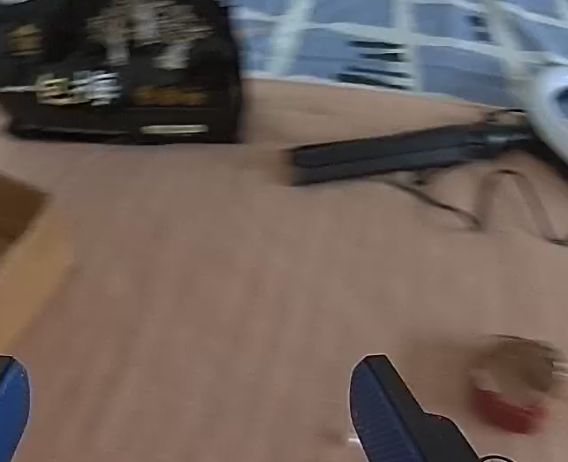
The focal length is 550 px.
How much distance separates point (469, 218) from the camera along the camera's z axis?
0.40 metres

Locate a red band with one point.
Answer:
(513, 382)

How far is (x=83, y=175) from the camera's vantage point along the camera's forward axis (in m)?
0.44

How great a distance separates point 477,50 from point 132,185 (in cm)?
45.7

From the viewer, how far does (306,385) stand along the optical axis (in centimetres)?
30.6

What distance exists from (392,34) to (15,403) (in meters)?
0.65

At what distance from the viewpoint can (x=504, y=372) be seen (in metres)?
0.30

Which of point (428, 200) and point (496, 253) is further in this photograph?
point (428, 200)

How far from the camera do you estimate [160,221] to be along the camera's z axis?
39.9 cm

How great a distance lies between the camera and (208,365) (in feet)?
1.03

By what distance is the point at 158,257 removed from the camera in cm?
37.3

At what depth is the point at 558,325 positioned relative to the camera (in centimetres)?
33.2

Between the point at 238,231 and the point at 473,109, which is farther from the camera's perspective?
the point at 473,109

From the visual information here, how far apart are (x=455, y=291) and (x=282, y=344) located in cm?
12.4

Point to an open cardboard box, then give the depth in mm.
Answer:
[34,243], 308 mm

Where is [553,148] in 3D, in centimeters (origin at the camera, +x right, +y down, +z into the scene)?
(24.0, -6.9, 43.6)

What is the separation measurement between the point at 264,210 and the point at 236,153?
0.245ft

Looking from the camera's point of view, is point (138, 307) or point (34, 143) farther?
point (34, 143)

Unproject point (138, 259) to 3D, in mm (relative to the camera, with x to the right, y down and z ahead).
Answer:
(-102, 20, 373)
